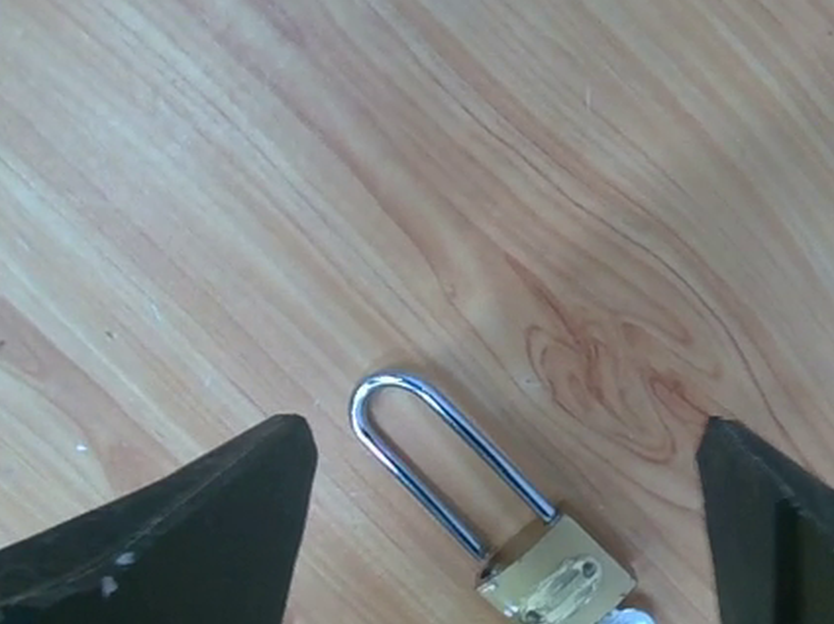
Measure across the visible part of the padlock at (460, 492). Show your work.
True span ≈ 7.9 cm
Endpoints: (356, 393), (597, 623)
Span in pixels = √((597 − 356)² + (623 − 393)²) = 333 px
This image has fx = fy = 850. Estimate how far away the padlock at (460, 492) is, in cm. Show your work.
Distance from the camera = focal length × true span ÷ span in pixels = 850 × 7.9 ÷ 333 = 20.2 cm
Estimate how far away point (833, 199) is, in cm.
18.5
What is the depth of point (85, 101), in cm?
18.1
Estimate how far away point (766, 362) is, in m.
0.195
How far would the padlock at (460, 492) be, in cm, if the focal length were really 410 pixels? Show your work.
Distance from the camera = focal length × true span ÷ span in pixels = 410 × 7.9 ÷ 333 = 9.7 cm
